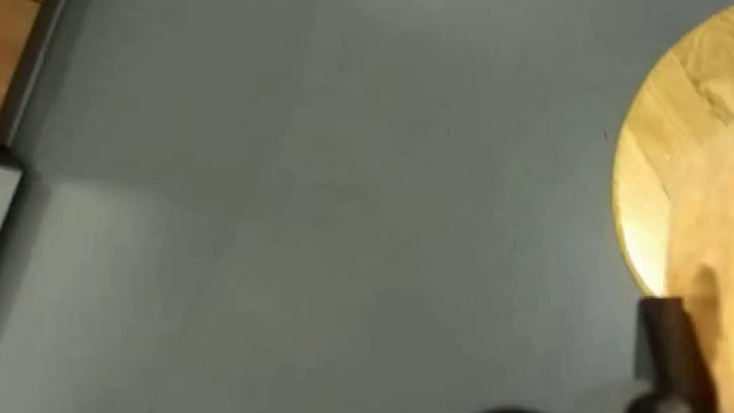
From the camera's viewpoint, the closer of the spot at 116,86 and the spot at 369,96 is the spot at 369,96.
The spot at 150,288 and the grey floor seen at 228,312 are 0.8 ft apart.
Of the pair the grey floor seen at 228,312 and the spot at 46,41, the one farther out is the spot at 46,41.
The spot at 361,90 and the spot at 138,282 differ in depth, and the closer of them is the spot at 361,90.
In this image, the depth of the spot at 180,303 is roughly 7.3 ft.
